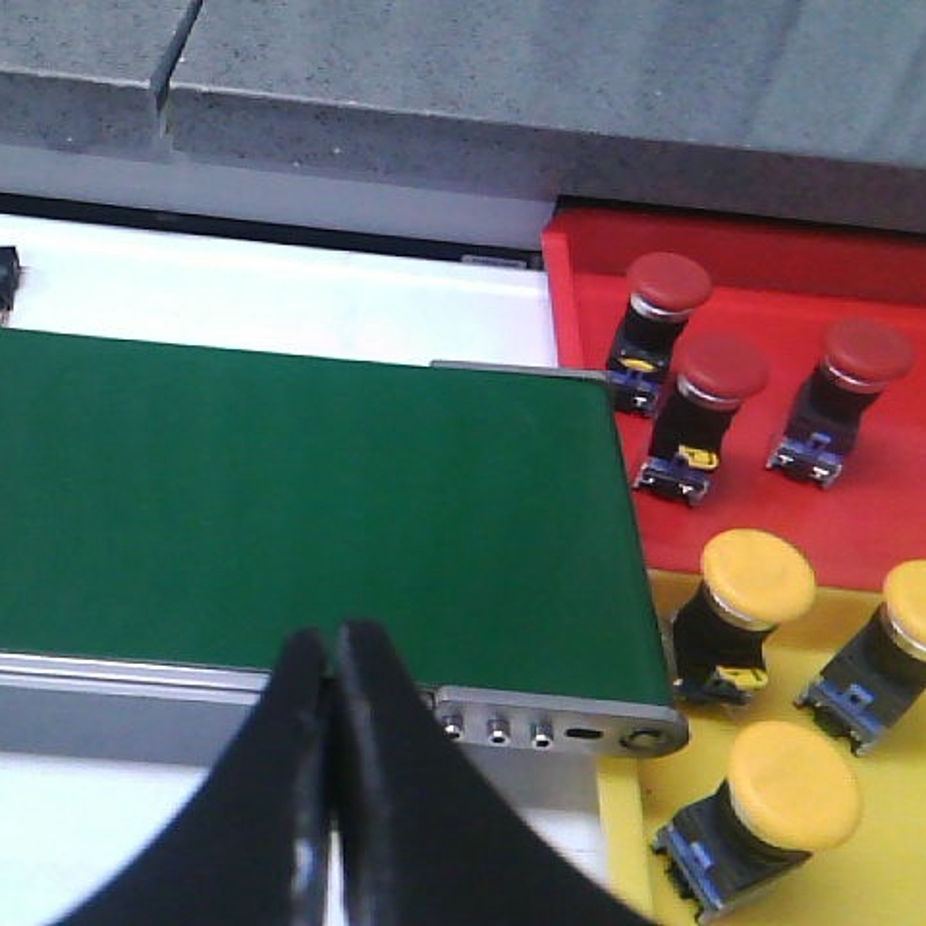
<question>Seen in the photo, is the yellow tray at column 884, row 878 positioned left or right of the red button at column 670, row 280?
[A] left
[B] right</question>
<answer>B</answer>
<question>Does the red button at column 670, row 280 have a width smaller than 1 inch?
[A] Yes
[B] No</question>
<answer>B</answer>
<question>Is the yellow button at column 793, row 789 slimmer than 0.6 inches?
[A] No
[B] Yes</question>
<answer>A</answer>
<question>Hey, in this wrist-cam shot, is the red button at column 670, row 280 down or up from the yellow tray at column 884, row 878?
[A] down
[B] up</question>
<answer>B</answer>
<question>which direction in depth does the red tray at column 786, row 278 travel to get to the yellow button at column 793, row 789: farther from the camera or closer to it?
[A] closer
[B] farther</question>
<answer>A</answer>
